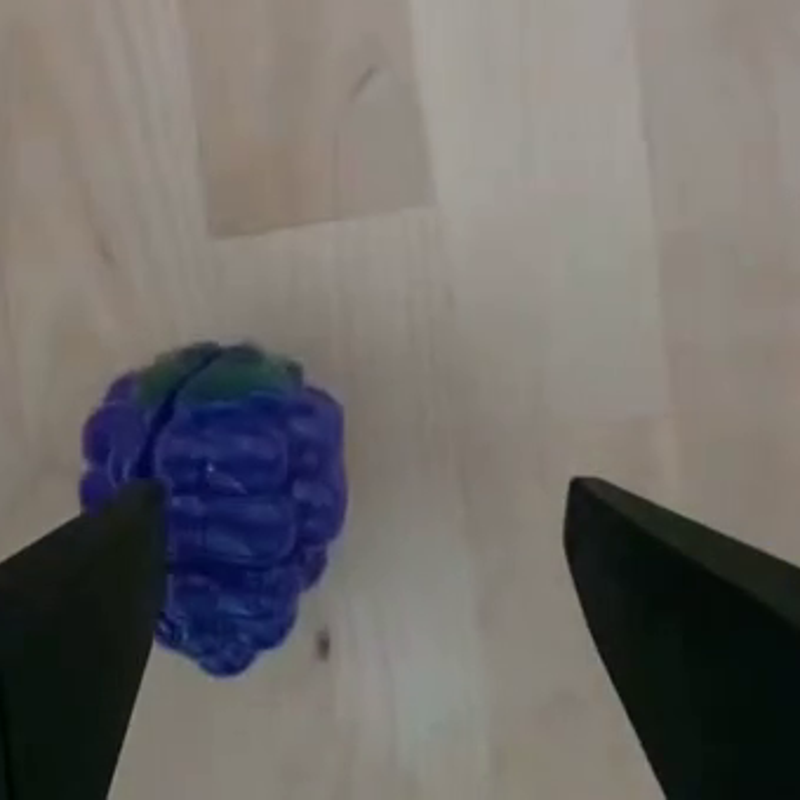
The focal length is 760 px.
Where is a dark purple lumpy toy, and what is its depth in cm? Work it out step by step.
Position in the image: (210, 422)
Edges: (156, 360), (296, 605)
Size in pixels = √((296 − 156)² + (605 − 360)²) = 282 px
Real size ≈ 4.8 cm
Distance = focal length × real size / size in pixels = 760 × 4.8 / 282 = 12.9 cm
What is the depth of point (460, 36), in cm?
15.6
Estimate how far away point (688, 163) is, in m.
0.157
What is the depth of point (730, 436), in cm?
16.1
